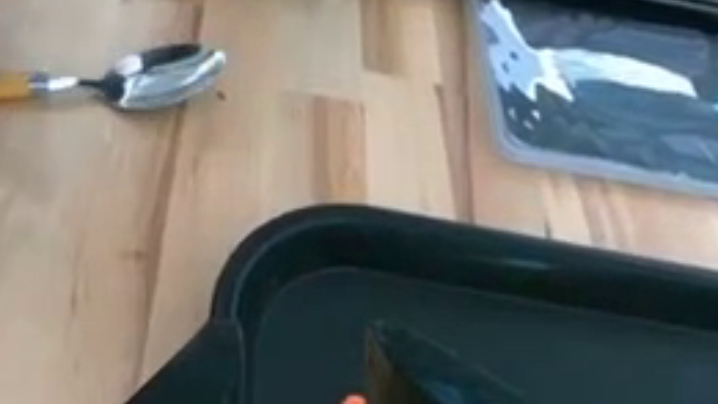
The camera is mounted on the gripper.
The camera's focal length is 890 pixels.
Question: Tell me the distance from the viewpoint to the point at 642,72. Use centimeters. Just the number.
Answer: 55.9

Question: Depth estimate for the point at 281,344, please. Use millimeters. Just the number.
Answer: 361

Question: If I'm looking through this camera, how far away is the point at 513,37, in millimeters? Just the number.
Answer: 546

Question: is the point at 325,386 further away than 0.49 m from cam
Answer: No.

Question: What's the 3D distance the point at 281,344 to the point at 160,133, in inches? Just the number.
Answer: 5.0

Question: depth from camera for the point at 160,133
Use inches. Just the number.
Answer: 16.7

